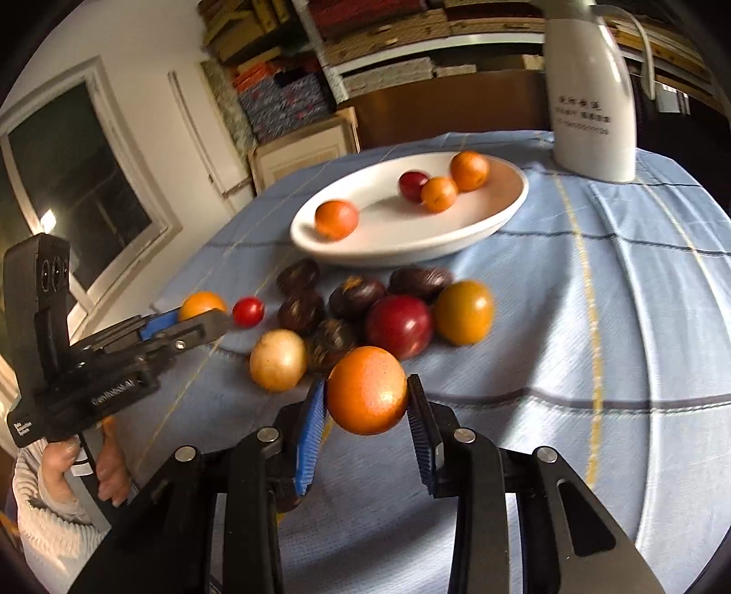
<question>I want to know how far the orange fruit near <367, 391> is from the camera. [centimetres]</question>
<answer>About 9.9 cm from the camera.</answer>
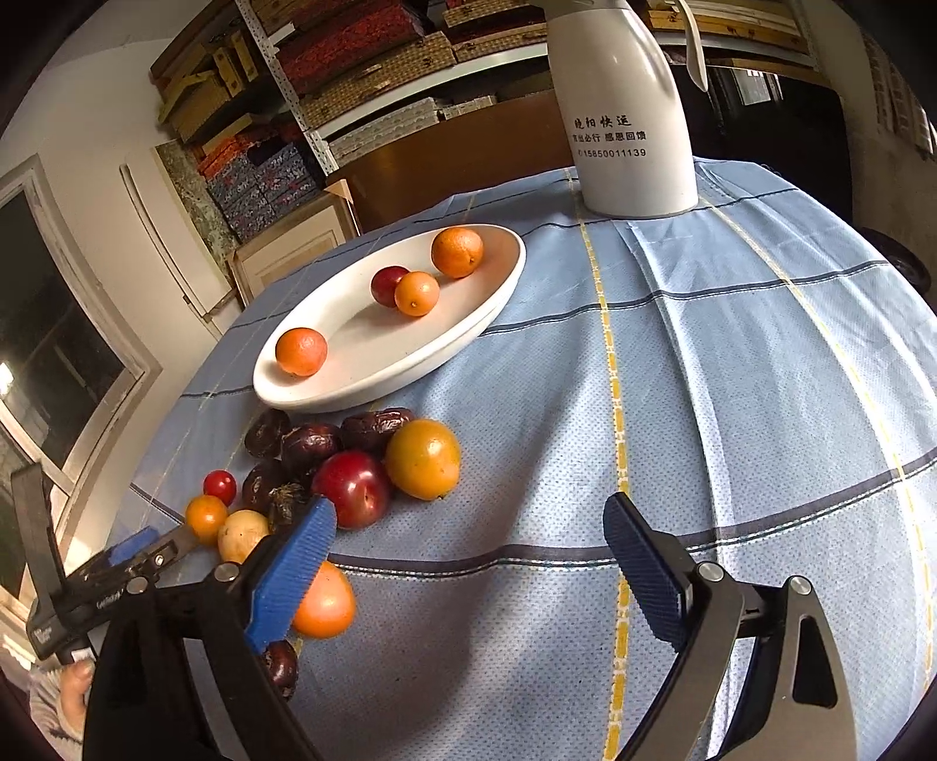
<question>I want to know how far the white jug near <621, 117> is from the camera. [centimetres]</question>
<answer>About 23.7 cm from the camera.</answer>
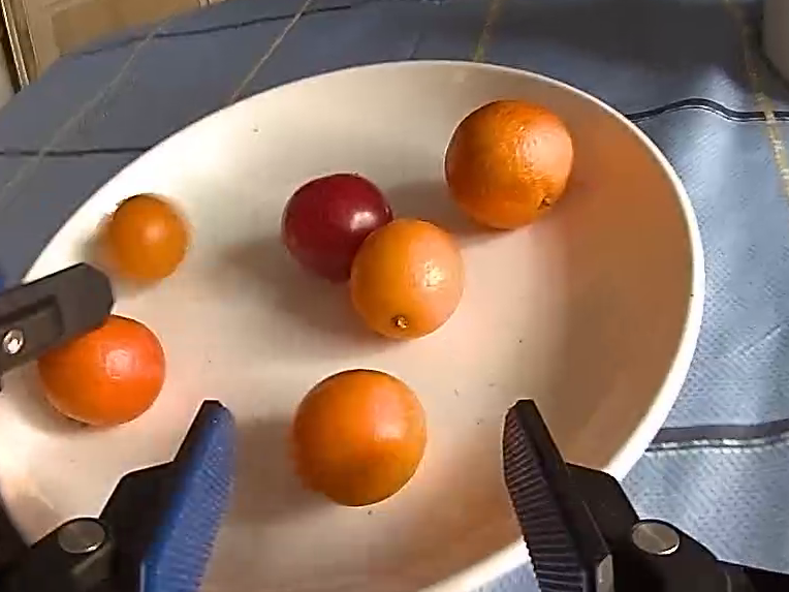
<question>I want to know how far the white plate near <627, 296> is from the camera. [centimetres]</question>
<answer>About 18.3 cm from the camera.</answer>
